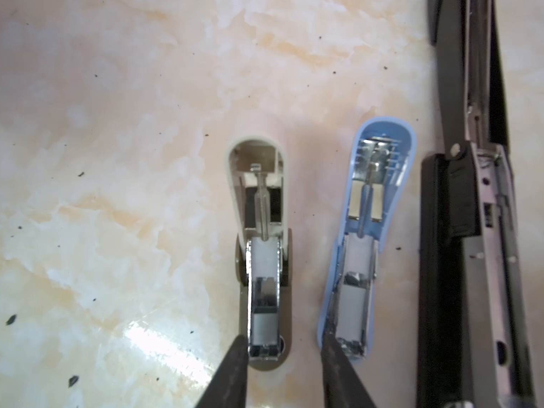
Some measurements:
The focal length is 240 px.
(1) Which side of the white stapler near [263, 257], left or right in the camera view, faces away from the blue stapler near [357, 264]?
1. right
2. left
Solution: 2
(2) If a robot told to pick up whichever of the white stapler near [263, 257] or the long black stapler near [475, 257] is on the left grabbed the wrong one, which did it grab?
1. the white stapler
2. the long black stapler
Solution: 2
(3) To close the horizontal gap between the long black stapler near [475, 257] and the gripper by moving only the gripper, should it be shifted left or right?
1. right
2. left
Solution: 1
